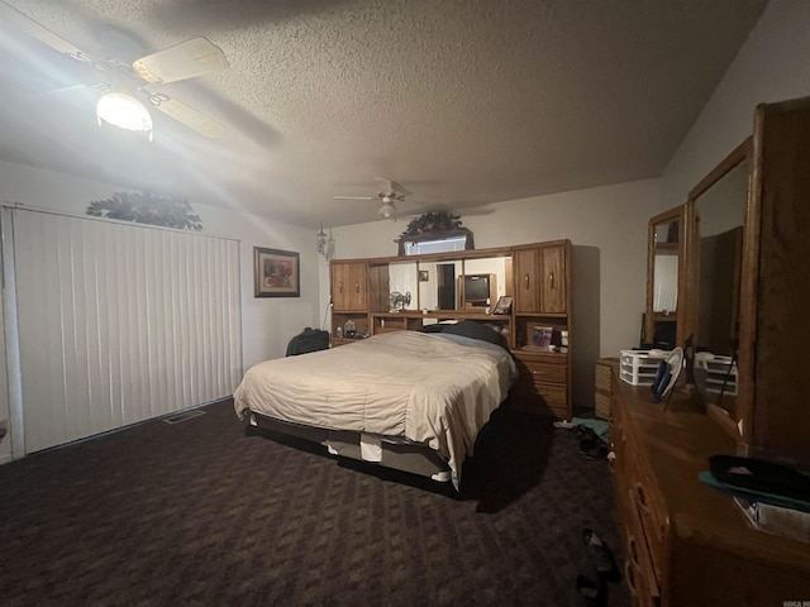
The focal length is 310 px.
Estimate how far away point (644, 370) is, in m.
1.812
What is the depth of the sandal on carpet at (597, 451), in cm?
248.0
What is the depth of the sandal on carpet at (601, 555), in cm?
148.2
